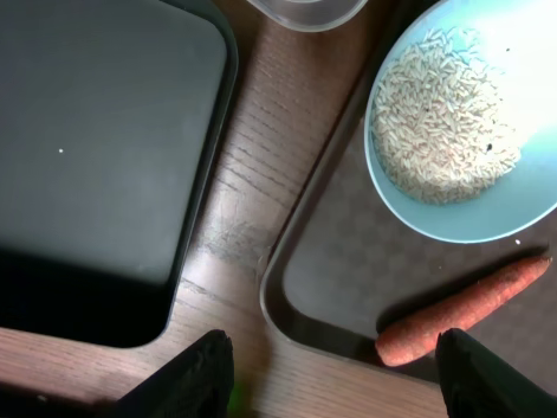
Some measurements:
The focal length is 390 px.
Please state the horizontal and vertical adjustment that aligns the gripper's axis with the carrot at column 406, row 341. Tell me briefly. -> You'd move 2.0 inches right and 4.5 inches down.
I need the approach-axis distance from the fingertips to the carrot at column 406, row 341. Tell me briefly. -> Roughly 4.7 inches.
